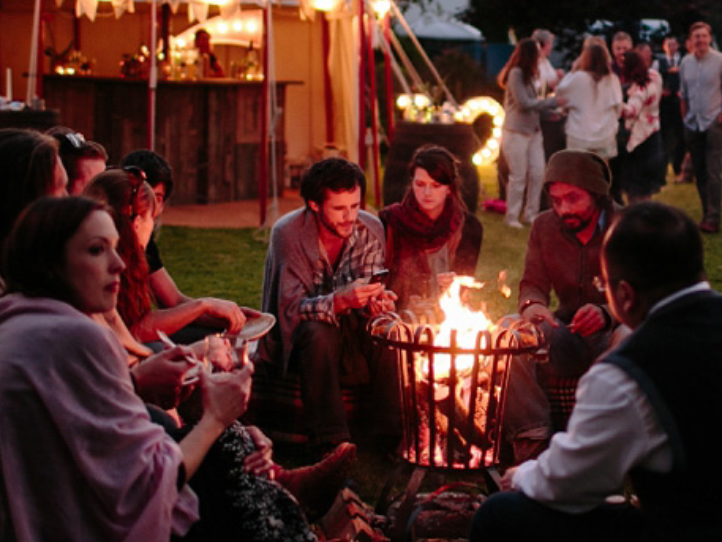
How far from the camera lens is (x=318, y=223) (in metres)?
5.04

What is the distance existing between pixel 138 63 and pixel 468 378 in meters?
10.3

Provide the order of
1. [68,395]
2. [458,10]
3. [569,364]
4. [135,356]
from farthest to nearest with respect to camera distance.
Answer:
1. [458,10]
2. [569,364]
3. [135,356]
4. [68,395]

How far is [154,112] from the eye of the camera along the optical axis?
11784mm

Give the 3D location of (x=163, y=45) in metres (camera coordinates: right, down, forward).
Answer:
(-2.28, -2.62, 14.03)

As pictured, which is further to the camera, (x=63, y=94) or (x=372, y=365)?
(x=63, y=94)

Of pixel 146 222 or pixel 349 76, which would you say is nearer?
pixel 146 222

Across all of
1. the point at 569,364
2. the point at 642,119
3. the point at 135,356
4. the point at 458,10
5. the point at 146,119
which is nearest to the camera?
the point at 135,356

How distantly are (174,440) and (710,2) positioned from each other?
79.7 feet

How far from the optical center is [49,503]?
8.46ft

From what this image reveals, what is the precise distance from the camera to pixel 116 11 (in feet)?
39.0

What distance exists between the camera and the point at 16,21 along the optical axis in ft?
53.4

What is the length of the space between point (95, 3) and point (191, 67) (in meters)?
2.31

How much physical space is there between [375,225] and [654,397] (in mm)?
2801

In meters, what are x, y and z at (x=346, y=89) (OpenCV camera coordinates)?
(-0.16, -2.13, 14.08)

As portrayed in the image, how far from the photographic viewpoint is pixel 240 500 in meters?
2.94

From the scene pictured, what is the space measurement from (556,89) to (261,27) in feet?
19.1

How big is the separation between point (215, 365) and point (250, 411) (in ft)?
6.13

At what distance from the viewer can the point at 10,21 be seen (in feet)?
53.3

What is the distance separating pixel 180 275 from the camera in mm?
9235

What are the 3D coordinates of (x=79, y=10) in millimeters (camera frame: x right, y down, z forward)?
(-2709, -2521, 11748)

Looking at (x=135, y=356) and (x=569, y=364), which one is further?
(x=569, y=364)

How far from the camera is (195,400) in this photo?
15.7 ft
